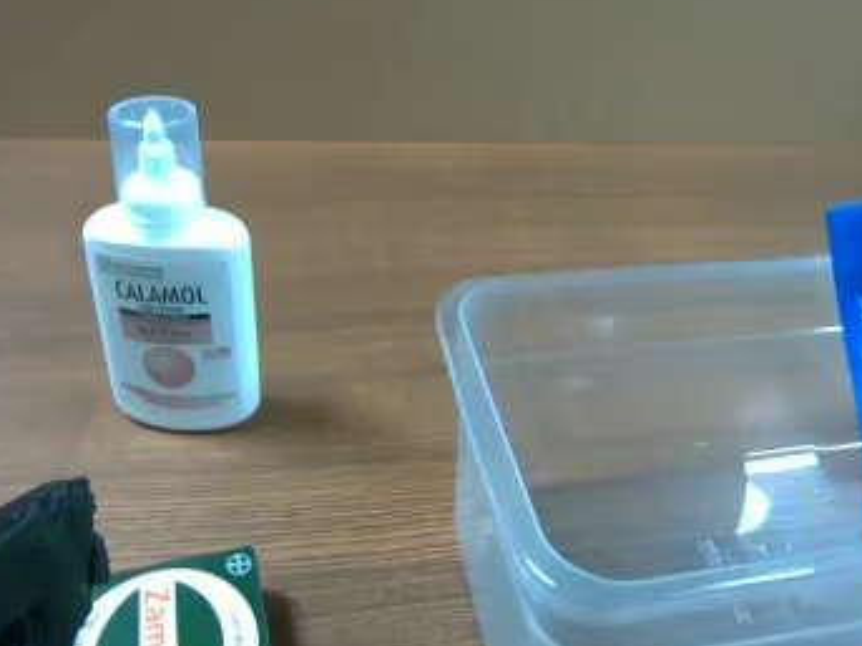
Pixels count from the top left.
Input: Before I do anything, I need to know how wide the white Calamol bottle is. (in metres)
Output: 0.060
Input: Please tell me whether the green Zam-Buk box or the container at column 669, row 524 is farther from the camera.
Output: container
Input: Need depth of the white Calamol bottle from the camera. (in metres)
Output: 0.294
